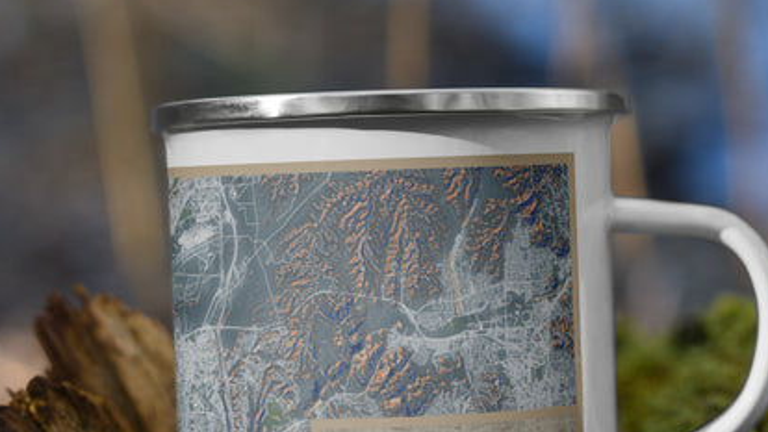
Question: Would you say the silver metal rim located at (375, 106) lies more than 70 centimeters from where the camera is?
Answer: No

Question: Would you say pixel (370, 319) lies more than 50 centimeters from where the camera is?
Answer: No

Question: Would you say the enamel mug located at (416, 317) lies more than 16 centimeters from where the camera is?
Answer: Yes

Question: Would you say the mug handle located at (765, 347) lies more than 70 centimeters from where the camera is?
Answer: No

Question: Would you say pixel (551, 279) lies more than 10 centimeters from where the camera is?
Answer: Yes

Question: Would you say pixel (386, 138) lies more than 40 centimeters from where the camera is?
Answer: No

